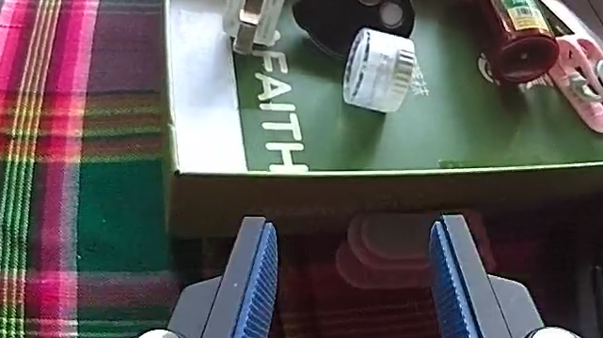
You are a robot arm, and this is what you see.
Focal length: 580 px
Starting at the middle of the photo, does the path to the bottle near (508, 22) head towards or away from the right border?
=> towards
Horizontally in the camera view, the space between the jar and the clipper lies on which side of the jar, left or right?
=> right
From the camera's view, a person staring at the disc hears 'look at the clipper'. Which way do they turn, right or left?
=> right
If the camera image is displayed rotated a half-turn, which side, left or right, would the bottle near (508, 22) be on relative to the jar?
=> left
